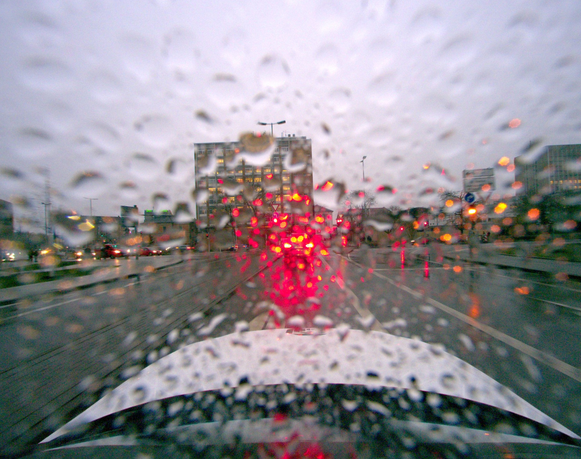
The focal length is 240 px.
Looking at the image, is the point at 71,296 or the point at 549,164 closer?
the point at 71,296

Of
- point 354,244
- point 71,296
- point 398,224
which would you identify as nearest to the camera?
point 71,296

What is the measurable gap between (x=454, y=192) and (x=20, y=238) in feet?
92.7

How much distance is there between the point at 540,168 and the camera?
12078mm

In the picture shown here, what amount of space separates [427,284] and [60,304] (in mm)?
10458

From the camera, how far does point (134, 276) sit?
487 inches

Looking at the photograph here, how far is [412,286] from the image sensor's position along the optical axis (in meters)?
7.00

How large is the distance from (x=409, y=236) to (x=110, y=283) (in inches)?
2548

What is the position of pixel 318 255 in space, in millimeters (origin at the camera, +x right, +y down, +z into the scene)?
(2683, 2434, 22224)

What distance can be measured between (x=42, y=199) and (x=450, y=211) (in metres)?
23.1

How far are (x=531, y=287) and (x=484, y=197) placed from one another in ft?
17.4

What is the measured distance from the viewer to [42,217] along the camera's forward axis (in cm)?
1352

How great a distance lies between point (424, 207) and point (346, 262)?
8.67 metres

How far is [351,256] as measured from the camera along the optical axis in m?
21.7

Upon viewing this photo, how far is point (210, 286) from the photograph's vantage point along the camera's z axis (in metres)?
7.18

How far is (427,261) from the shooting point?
1503 cm

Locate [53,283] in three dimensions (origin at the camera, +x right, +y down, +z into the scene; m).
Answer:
(-10.13, 2.31, 10.85)

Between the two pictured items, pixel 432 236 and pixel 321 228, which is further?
pixel 321 228

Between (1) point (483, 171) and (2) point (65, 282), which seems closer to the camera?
(2) point (65, 282)

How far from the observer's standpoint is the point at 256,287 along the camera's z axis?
24.2ft

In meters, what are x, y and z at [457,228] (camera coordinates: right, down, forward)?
(10.33, -0.03, 14.36)

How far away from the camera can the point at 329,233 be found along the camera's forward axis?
72.7 ft

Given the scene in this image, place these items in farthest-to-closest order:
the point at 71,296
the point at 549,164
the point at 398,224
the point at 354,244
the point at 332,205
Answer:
the point at 398,224 > the point at 332,205 > the point at 354,244 > the point at 549,164 > the point at 71,296
